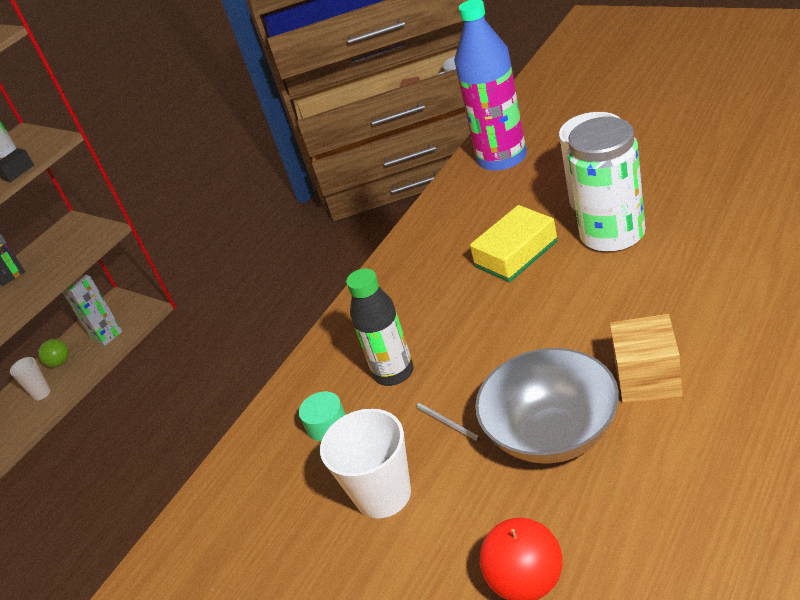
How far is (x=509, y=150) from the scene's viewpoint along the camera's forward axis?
1.252m

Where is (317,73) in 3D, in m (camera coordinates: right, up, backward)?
(-0.220, 0.603, -2.532)

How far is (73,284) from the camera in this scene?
2.439 metres

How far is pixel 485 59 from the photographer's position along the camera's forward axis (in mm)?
1170

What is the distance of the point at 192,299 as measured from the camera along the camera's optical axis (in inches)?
103.78

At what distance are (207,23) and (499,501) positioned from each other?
365.8 cm

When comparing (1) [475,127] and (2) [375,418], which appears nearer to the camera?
(2) [375,418]

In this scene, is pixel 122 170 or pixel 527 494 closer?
pixel 527 494

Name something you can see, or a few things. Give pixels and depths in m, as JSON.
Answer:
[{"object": "cylinder", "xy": [320, 413], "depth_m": 0.971}, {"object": "sponge", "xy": [514, 243], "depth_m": 1.088}]

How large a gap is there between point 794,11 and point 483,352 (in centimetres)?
78.1

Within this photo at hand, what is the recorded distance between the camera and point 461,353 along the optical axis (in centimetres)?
102.6

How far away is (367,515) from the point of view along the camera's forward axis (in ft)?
2.922

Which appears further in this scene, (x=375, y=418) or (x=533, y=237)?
(x=533, y=237)

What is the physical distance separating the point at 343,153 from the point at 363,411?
5.695 feet

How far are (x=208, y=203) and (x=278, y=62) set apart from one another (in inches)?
30.90

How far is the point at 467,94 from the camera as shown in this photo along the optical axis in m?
1.209

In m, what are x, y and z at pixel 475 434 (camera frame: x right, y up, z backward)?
(0.074, -0.131, -0.929)

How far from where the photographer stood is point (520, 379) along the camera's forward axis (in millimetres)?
942
